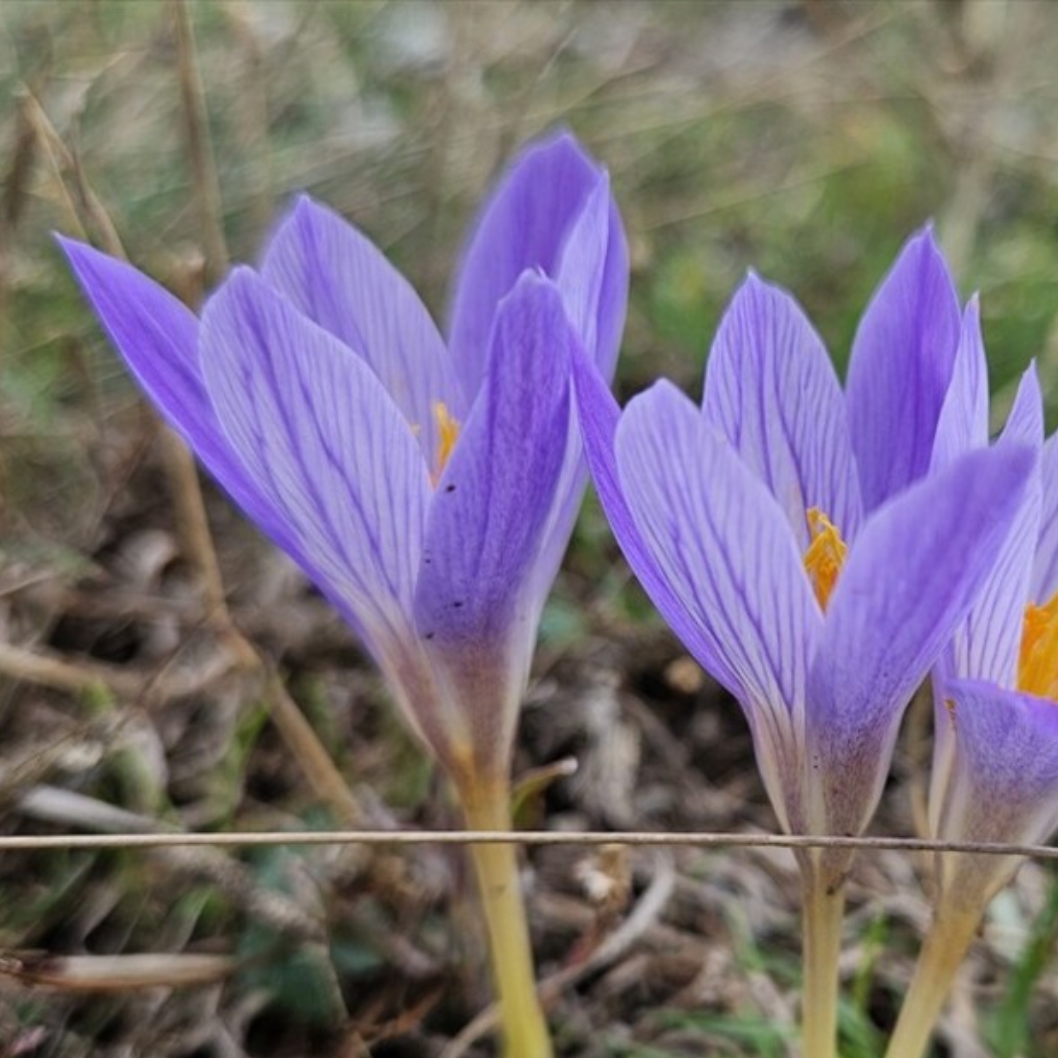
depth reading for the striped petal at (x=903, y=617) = 215 millimetres.
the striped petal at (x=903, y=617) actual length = 37 millimetres.
